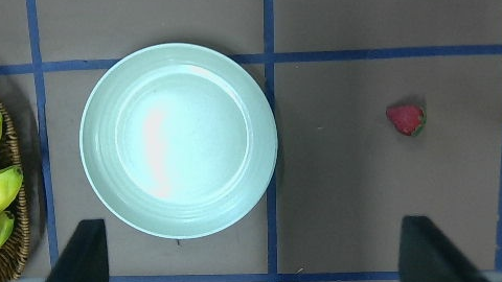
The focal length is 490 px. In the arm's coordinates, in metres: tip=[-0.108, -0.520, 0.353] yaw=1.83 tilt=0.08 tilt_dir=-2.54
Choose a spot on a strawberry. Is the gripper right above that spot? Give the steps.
Strawberry: at (408, 116)
Going straight down, the gripper lands at: (245, 104)
Gap right in the picture ≈ 0.157 m
Gap up in the picture ≈ -0.013 m
Picture right, in the arm's axes = (cos(yaw), sin(yaw)) = (cos(1.83), sin(1.83)) = (-0.256, 0.967)
Picture up, in the arm's axes = (-sin(yaw), cos(yaw)) = (-0.967, -0.256)
Move = gap right × picture right + gap up × picture up = 0.157 × (-0.256, 0.967) + (-0.013) × (-0.967, -0.256) = (-0.028, 0.155) m
New position = tip + move = (-0.108, -0.520) + (-0.028, 0.155) = (-0.136, -0.365) m
Distance to move = √((-0.028)² + 0.155²) = 0.158 m
Lined up (within 0.02 m)? 0.158 ≥ 0.02, so no
